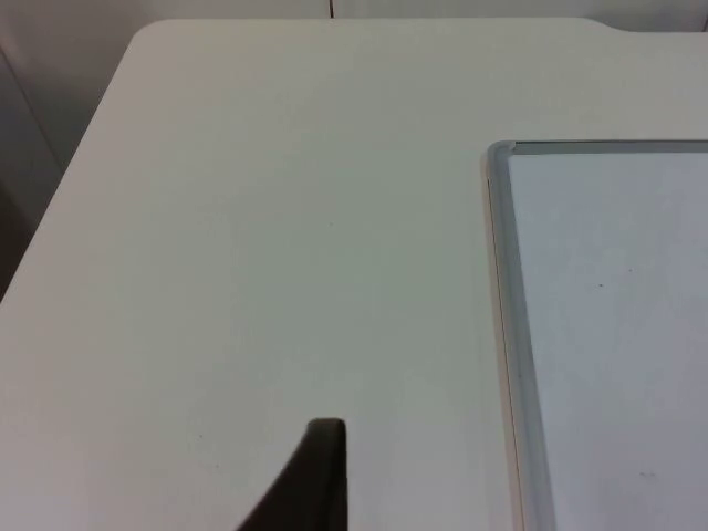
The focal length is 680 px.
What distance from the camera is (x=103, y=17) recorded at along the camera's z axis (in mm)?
760

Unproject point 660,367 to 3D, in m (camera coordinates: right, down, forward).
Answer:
(0.199, 0.059, 0.450)

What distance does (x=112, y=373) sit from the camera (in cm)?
45.6

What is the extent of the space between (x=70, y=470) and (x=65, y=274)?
0.16 m

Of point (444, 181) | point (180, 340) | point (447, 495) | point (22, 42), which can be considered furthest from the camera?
point (22, 42)

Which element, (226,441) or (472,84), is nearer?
(226,441)

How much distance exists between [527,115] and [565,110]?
0.04 m

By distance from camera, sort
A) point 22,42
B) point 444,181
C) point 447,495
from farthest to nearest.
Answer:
1. point 22,42
2. point 444,181
3. point 447,495

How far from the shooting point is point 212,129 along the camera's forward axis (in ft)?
2.07

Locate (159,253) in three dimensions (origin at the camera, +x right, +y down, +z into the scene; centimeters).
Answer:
(-15.4, -1.8, 52.8)

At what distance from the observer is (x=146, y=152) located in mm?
611

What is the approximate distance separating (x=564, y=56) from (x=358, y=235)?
32.2 centimetres

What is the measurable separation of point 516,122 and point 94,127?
1.279ft

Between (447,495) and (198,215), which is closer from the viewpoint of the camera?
(447,495)

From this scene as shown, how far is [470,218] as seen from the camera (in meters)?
0.55

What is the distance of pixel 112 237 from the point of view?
0.54 meters

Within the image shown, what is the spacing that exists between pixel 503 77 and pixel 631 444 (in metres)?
0.39

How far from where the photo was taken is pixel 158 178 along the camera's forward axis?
586mm

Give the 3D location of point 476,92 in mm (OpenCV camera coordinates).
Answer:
(114, -179, 657)

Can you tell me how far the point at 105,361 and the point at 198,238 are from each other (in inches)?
4.89

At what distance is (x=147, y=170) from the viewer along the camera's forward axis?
594 mm

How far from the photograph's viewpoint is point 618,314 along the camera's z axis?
47.9 centimetres

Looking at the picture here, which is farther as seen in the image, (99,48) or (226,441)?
(99,48)
